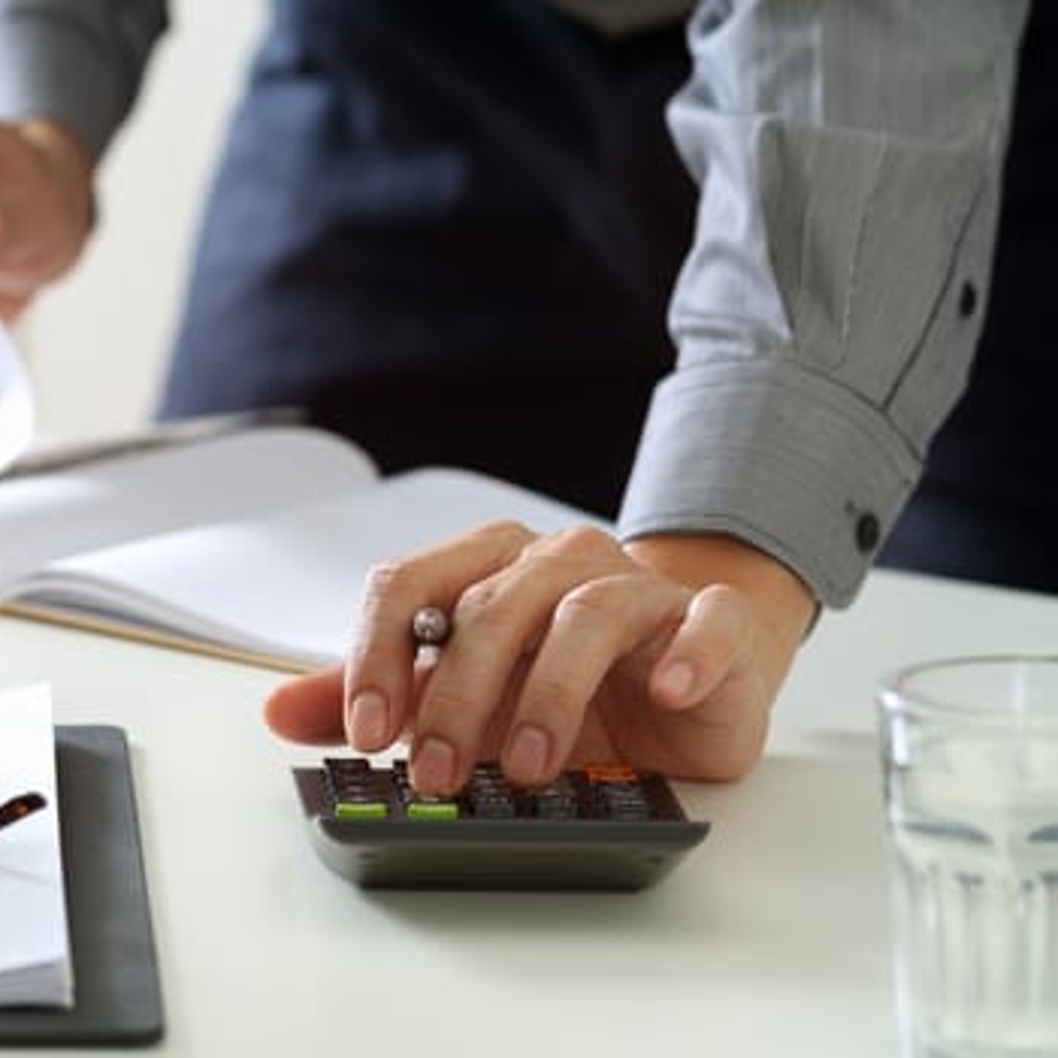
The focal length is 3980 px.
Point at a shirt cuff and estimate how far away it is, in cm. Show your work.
Position in the image: (772, 470)
Endpoints: (645, 433), (902, 506)
Span in the image = √((902 − 645)² + (506 − 433)²) = 267 px
True span ≈ 10.1 cm
Depth = focal length × true span / span in the image = 3980 × 10.1 / 267 = 150.6 cm
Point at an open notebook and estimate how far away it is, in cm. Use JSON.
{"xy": [173, 536], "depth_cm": 164.9}
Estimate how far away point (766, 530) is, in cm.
147.4
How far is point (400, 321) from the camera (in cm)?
222.4
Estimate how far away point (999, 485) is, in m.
2.023
